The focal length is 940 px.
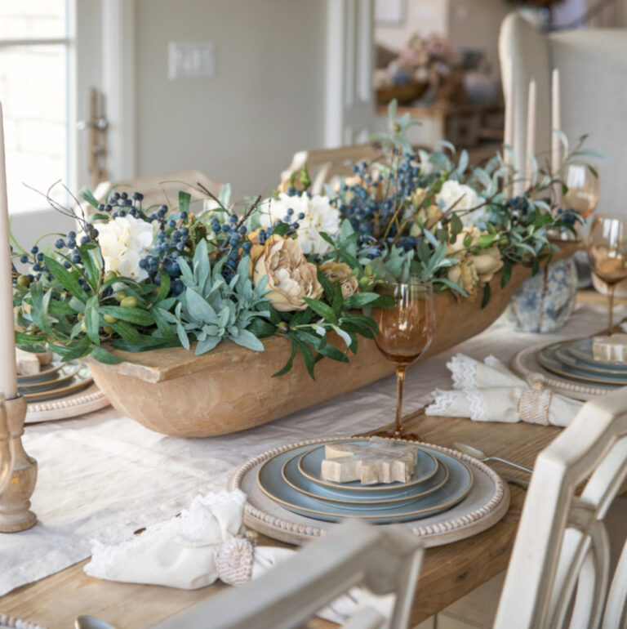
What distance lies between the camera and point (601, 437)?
659 mm

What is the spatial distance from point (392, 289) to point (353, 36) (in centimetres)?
291

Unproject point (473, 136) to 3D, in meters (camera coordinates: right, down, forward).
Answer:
(1.10, -1.23, 6.50)

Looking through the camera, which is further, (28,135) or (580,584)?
(28,135)

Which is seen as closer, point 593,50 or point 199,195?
point 199,195

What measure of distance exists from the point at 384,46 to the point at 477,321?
532 centimetres

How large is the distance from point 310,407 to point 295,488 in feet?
1.21

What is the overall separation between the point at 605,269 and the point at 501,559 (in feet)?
2.66

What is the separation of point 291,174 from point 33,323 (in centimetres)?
71

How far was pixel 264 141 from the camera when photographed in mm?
3633

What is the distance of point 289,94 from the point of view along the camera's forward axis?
3.70m

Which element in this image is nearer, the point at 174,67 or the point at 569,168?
the point at 569,168

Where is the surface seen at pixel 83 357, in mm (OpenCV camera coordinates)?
(-252, 47, 1030)

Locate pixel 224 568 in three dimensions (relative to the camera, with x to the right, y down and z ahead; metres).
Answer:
(-0.08, 0.22, 0.82)

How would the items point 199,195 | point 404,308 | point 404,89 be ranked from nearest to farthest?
point 404,308
point 199,195
point 404,89

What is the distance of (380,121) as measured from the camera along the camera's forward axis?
4.11 m

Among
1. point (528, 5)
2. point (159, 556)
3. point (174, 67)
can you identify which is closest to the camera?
point (159, 556)

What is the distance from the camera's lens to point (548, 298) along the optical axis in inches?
68.1

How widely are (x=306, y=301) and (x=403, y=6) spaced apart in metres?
6.55

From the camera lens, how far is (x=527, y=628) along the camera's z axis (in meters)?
0.68

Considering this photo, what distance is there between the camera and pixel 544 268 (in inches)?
66.2

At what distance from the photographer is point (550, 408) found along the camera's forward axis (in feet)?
4.14

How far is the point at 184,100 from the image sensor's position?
10.7 ft
